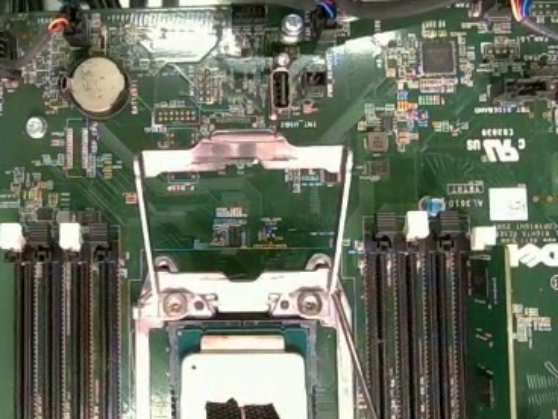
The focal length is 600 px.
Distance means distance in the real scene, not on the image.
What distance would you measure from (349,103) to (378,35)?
27mm

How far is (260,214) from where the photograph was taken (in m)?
0.216

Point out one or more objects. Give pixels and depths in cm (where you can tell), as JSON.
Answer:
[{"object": "green circuit board", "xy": [431, 141], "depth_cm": 22.1}, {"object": "square window", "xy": [241, 144]}]

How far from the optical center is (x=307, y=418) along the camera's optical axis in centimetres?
20.6

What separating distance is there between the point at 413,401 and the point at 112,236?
0.119m

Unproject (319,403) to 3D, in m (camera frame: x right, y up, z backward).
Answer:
(0.013, -0.067, -0.212)

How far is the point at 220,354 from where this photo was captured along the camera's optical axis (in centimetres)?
20.4

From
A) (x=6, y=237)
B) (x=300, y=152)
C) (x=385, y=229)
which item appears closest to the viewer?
(x=300, y=152)

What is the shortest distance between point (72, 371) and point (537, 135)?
0.605 ft

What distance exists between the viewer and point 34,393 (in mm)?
206

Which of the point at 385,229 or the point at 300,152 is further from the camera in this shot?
the point at 385,229

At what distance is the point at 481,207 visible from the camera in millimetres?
222

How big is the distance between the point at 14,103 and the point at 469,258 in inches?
6.69

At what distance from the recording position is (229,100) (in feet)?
0.711

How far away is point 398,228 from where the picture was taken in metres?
0.212

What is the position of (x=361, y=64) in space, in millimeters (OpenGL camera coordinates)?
(29, 53, -221)

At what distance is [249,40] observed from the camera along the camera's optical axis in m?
0.218

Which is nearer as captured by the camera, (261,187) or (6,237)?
(6,237)
